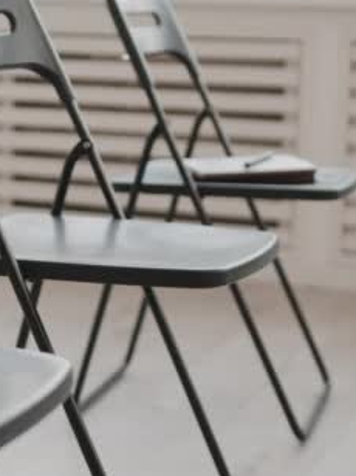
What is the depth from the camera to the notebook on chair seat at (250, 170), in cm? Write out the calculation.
Edge pixels: (186, 167), (316, 167)
Actual size across the line of sight ≈ 25.6 cm
Size in the image = 316 - 186 = 130 px
Focal length ≈ 2190 px
Depth = focal length · actual size / size in the image = 2190 · 25.6 / 130 = 431.3 cm
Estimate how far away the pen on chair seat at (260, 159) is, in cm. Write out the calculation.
Edge pixels: (242, 165), (274, 153)
Actual size across the line of sight ≈ 7.2 cm
Size in the image = √((274 - 242)² + (165 - 153)²) = 34 px
Depth = focal length · actual size / size in the image = 2190 · 7.2 / 34 = 463.8 cm
